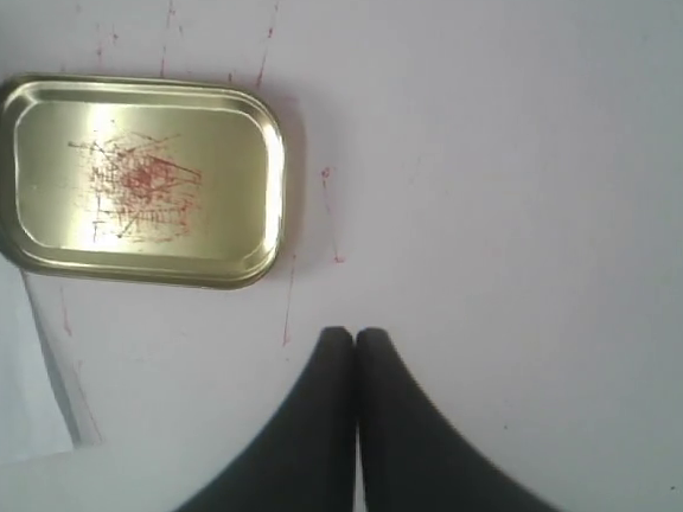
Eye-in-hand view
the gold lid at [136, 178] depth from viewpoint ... 26.4 cm
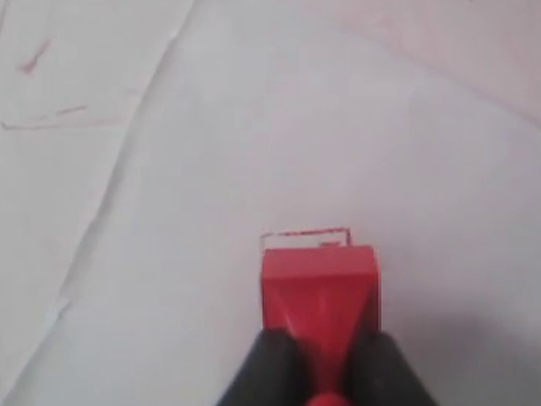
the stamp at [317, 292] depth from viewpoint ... 11.8 cm
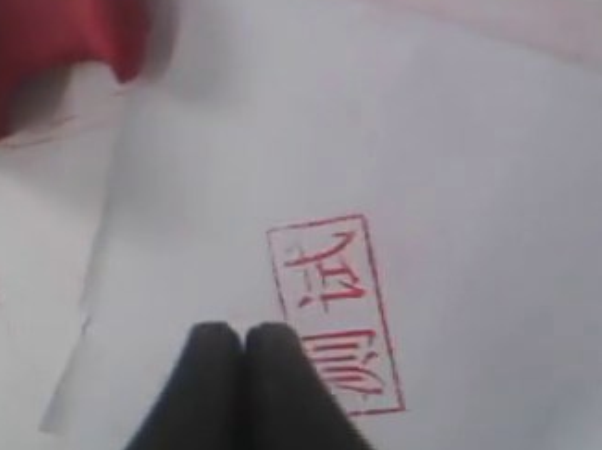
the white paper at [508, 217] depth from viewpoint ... 17.4 cm
